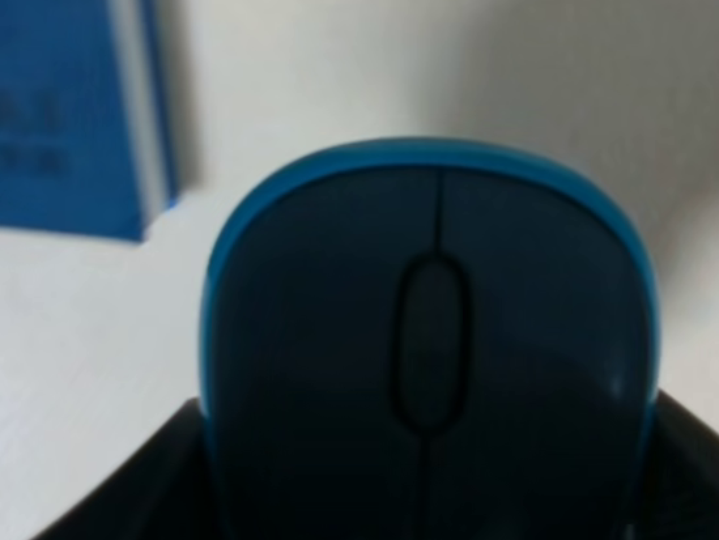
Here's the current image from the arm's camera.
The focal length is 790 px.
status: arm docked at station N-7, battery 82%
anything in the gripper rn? a dark computer mouse
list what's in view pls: A dark computer mouse with a blue rim, a blue rectangular object with a white edge, and parts of the black gripper on a pale surface.
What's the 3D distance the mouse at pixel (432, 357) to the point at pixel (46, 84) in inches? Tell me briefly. Best guess: 4.5 inches.
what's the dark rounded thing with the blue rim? a computer mouse
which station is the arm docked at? The arm is docked at station N-7.
